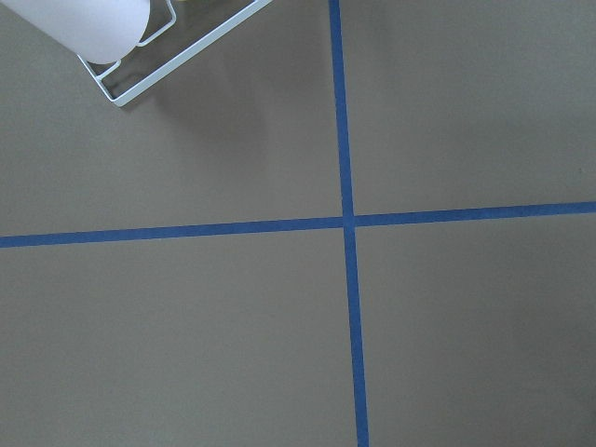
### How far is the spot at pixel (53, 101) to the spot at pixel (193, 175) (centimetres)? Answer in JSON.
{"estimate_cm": 15}

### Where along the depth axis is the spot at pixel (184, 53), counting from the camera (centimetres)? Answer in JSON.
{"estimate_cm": 39}

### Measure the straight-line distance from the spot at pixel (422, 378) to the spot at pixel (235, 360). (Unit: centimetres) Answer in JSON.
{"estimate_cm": 16}

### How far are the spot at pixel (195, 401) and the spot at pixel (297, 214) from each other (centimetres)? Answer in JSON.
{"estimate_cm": 19}

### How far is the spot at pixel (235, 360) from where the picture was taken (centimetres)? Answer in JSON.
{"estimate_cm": 38}

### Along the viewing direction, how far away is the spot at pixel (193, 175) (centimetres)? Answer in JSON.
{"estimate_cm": 39}

